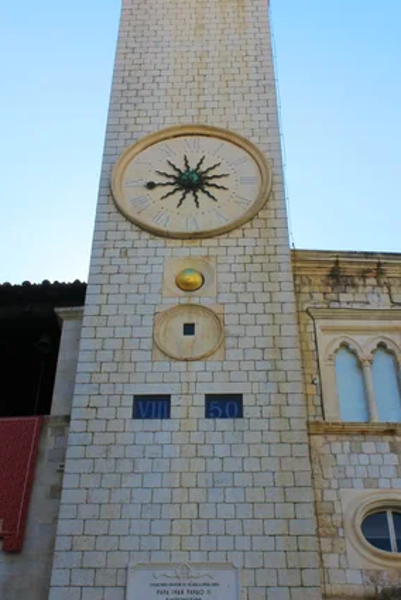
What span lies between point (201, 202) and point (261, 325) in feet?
8.18

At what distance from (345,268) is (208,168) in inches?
106

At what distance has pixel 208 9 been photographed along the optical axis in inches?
621

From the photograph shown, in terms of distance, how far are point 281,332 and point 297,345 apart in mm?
286

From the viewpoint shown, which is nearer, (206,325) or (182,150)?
(206,325)

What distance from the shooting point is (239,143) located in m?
13.4

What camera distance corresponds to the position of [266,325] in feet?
36.8

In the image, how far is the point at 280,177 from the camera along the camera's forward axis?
12.9 meters

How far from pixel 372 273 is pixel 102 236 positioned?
4.05 m

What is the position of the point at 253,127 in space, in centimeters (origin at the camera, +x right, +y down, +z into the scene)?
(87, -284, 1364)

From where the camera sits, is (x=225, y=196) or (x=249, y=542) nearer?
(x=249, y=542)

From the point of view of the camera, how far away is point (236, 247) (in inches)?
477

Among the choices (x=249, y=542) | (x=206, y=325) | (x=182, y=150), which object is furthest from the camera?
(x=182, y=150)

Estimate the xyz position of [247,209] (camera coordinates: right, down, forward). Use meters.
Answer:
(0.71, -1.37, 12.56)

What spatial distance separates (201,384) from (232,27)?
778 centimetres

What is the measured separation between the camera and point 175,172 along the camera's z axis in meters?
13.1

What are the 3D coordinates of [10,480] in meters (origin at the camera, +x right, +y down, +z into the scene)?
(-2.39, 2.28, 10.59)

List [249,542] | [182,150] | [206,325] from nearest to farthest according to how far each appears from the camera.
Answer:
1. [249,542]
2. [206,325]
3. [182,150]

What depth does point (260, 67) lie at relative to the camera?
14.6 m

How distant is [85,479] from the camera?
32.5ft

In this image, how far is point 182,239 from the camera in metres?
12.3

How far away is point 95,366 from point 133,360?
0.50 meters
